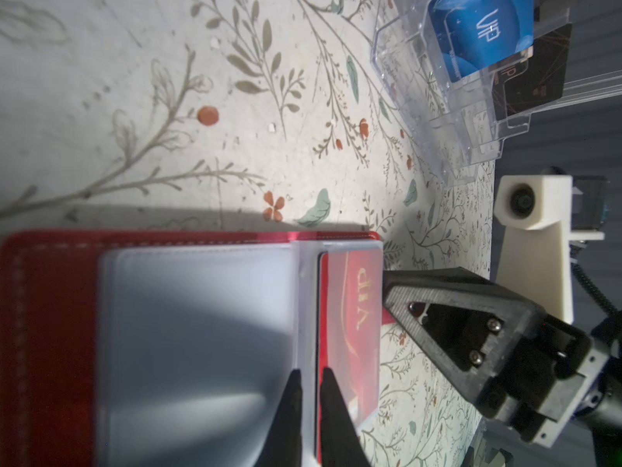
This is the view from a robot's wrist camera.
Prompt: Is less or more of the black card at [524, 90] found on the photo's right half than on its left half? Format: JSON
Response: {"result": "more"}

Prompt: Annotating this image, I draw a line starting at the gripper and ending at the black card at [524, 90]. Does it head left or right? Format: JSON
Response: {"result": "right"}

